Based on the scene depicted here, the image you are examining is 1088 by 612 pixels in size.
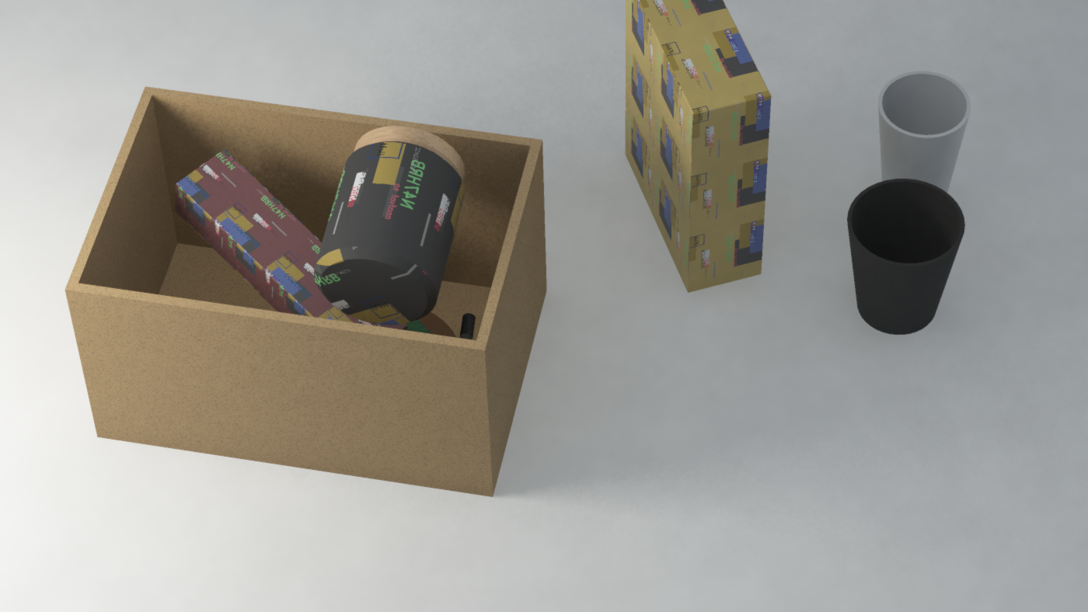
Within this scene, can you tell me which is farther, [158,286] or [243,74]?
[243,74]

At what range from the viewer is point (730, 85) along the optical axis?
2162 millimetres

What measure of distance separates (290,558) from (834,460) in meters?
0.403

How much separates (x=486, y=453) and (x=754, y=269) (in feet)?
0.959

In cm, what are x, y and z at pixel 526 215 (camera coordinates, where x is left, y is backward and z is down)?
(1.3, -214.7, -6.5)

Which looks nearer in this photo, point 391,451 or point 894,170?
point 391,451

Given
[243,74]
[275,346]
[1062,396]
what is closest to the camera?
[275,346]

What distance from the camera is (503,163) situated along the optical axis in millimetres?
2189

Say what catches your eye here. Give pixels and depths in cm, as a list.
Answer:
- box (698, 136): 216.4 cm

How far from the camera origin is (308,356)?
209.2 centimetres

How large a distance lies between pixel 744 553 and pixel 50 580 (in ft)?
1.627

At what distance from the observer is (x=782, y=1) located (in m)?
2.500

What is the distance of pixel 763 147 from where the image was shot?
2.196 m

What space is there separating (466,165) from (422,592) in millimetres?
317

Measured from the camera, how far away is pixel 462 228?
2.255 metres

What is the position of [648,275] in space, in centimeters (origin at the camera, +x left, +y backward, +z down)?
(-8.1, -231.0, -2.4)

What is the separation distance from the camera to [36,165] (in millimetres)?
2397

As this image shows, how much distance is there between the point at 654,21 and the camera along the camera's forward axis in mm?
2205
